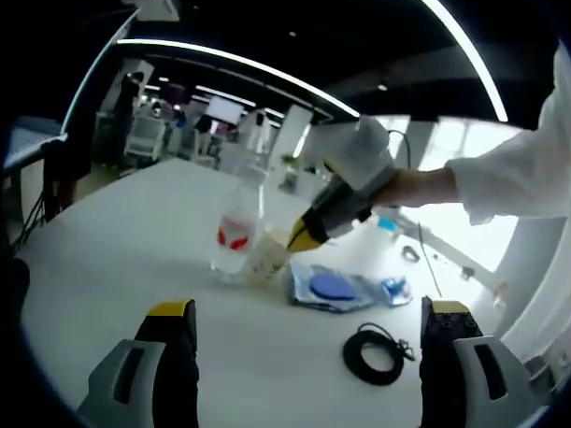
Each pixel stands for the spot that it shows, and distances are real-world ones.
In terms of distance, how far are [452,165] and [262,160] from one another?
1.642 m

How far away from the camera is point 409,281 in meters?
0.566

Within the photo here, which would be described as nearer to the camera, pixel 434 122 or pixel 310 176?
pixel 310 176

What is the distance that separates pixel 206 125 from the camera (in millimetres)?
2707

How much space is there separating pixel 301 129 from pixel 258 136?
136.95 inches

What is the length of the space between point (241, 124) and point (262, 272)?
2746 millimetres

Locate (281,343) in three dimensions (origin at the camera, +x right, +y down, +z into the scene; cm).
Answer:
(-0.8, 16.3, 21.3)

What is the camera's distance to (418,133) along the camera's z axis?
8.499 ft

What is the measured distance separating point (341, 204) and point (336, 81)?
4119 mm

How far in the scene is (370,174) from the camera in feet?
0.651

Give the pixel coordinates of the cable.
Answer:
[373,347]

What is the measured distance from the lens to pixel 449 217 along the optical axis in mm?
1872

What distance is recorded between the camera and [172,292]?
0.220 m

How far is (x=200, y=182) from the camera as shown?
72.3cm

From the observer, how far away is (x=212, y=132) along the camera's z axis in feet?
10.056

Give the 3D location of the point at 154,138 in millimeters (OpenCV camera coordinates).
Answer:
(-1739, -978, 2055)

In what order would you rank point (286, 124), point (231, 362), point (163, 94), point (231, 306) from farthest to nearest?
1. point (286, 124)
2. point (163, 94)
3. point (231, 306)
4. point (231, 362)
